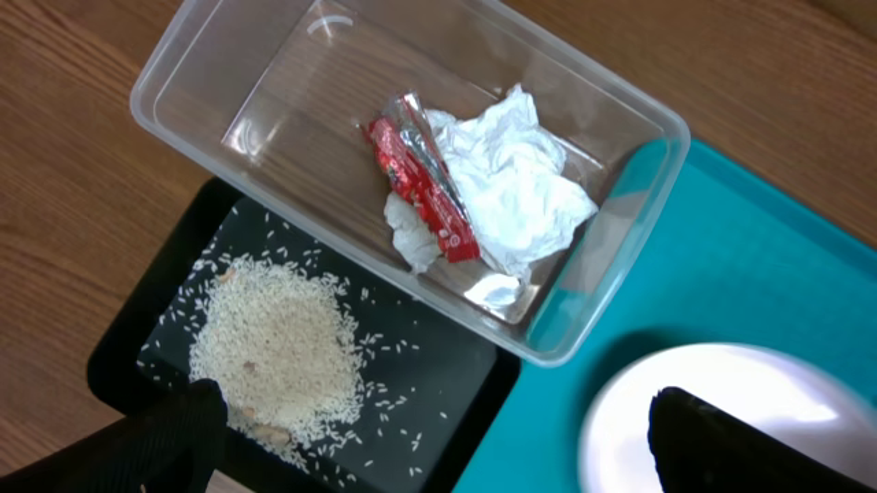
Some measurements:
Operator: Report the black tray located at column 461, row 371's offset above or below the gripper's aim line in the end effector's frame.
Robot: 17.8 centimetres down.
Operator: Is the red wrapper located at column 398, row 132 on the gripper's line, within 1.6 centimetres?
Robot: No.
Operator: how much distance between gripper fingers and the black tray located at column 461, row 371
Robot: Approx. 27.6 centimetres.
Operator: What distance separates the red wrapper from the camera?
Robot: Approx. 32.2 centimetres.
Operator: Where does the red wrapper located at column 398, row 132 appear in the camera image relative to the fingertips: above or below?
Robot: Above.
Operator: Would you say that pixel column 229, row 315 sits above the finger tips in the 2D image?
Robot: Yes.
